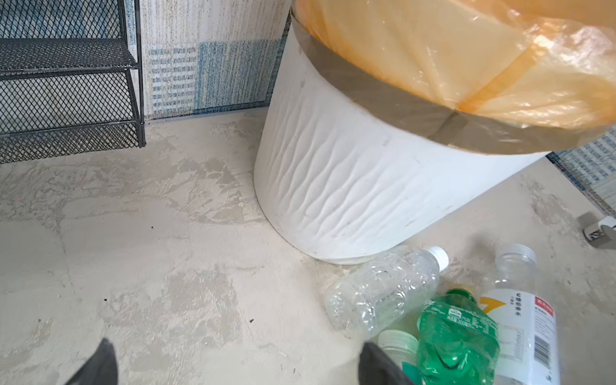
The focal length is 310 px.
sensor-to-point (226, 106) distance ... 51.0 cm
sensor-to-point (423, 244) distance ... 49.7 cm
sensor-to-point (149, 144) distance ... 40.7 cm
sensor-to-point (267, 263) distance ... 38.7 cm
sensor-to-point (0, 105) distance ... 30.9 cm
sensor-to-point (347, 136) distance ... 25.8 cm
